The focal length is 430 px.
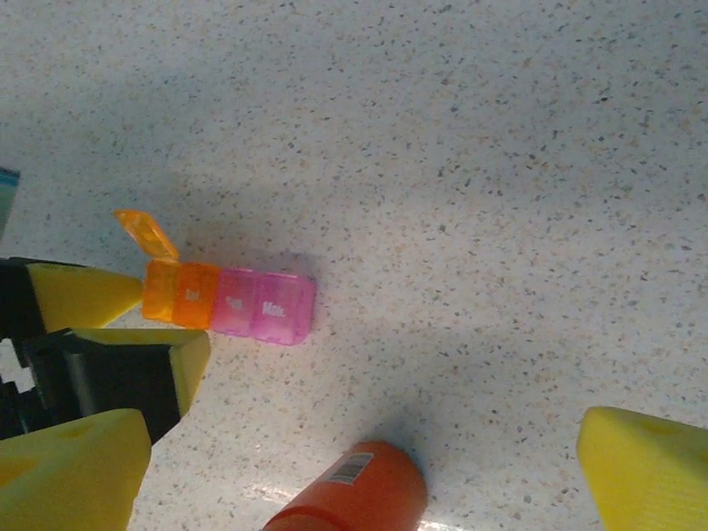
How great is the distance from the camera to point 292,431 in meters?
0.259

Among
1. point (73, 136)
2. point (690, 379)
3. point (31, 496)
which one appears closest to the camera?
point (31, 496)

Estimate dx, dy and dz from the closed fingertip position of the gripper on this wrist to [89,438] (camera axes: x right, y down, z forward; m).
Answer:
(-0.048, -0.005, -0.017)

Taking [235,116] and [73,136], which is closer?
[235,116]

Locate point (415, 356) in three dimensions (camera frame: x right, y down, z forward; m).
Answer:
(0.033, 0.048, 0.238)

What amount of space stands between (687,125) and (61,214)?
418 millimetres

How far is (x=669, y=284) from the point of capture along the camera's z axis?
200 millimetres

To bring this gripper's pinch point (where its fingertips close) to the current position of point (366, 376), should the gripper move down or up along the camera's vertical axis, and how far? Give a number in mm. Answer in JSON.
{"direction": "down", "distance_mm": 26}

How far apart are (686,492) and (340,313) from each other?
19.9 centimetres

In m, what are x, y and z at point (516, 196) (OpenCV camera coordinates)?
(0.084, -0.039, 0.227)

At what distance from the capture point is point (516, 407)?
0.218 metres

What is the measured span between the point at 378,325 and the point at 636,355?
0.418 feet

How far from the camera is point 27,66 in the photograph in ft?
1.220

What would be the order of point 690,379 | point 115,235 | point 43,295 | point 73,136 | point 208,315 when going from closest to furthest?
point 690,379, point 43,295, point 208,315, point 115,235, point 73,136

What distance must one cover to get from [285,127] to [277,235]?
7.0 centimetres

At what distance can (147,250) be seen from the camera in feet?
0.871

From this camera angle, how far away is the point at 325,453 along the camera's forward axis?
25.1 cm

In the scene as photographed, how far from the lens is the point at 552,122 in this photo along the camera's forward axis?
22.4 centimetres

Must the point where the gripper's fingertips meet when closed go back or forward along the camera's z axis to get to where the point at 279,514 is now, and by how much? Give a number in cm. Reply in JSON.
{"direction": "forward", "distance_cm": 6.9}

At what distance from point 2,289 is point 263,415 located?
151 millimetres

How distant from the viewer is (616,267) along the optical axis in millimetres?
208

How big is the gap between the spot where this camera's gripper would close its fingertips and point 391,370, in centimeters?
15.2

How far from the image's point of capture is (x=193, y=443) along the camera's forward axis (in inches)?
11.13

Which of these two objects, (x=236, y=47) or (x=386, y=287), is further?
(x=236, y=47)

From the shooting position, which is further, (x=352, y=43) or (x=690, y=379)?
(x=352, y=43)

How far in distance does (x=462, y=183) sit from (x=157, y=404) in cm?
18.5

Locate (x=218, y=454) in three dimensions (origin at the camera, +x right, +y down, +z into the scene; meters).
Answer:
(-0.088, 0.118, 0.275)
